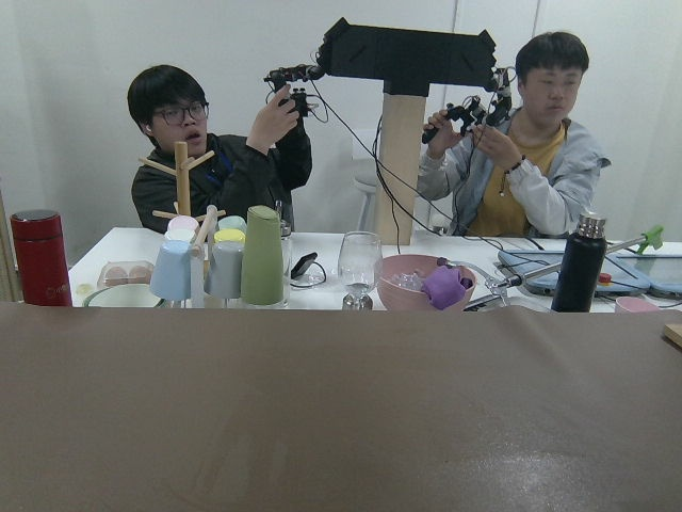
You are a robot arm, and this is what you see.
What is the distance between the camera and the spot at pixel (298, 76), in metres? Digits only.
1.379
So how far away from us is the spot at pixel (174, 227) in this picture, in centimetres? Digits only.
89.3
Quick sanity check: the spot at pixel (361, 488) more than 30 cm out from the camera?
Yep.
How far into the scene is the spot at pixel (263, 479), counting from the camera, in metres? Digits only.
0.448
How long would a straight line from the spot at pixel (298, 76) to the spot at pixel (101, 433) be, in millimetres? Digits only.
1128
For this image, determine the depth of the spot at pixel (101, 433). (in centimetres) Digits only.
48.6
